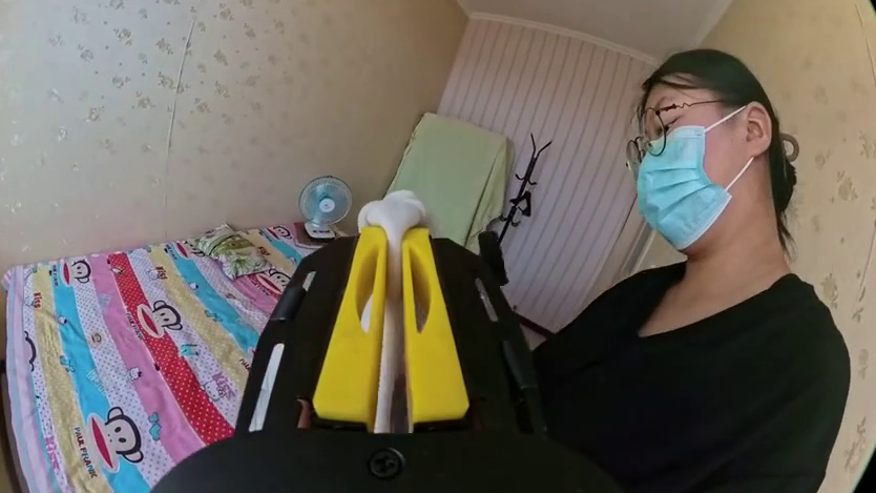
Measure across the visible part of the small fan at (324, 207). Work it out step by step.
Physical span ≈ 30.3 cm
Edges: (301, 195), (343, 218)
Span in the image = √((343 − 301)² + (218 − 195)²) = 48 px
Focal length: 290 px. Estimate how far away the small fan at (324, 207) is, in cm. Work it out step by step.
Distance from the camera = focal length × physical span / span in the image = 290 × 30.3 / 48 = 183.1 cm
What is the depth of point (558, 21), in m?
1.97
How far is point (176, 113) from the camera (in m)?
1.05
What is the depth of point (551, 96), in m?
2.22
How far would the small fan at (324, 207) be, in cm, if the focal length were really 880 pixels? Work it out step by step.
Distance from the camera = focal length × physical span / span in the image = 880 × 30.3 / 48 = 555.5 cm
